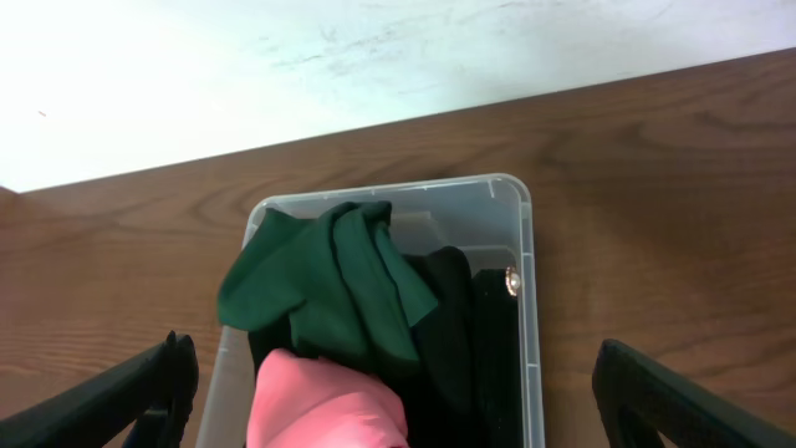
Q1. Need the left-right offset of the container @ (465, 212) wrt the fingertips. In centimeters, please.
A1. I'd say 6.9 cm right.

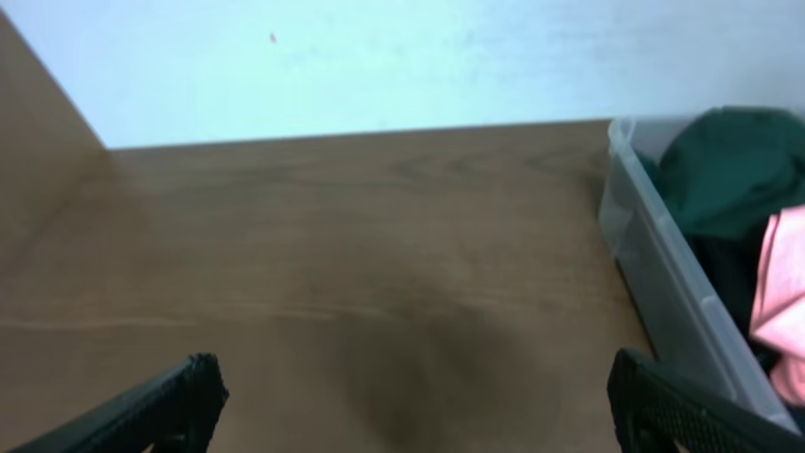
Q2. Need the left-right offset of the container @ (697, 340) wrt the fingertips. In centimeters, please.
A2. I'd say 22.2 cm right.

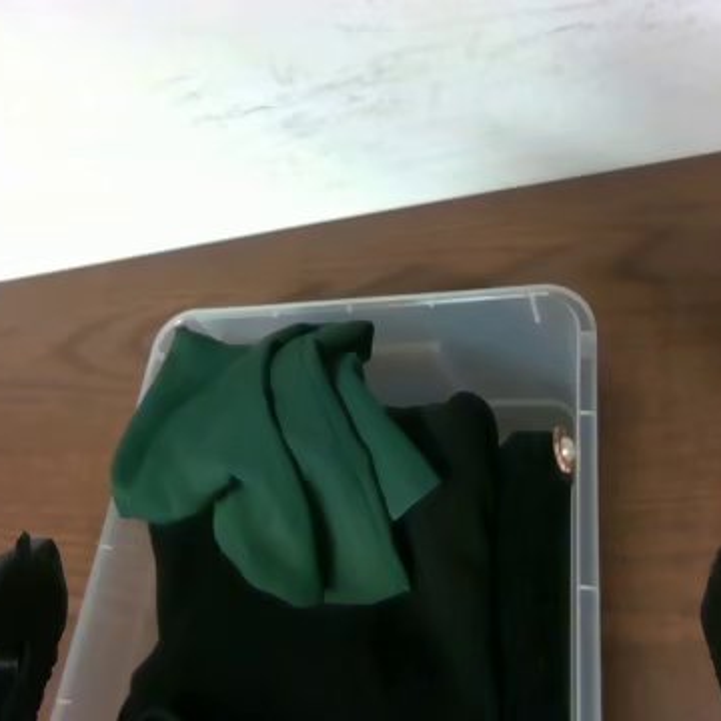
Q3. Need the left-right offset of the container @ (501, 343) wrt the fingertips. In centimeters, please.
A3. I'd say 7.0 cm right.

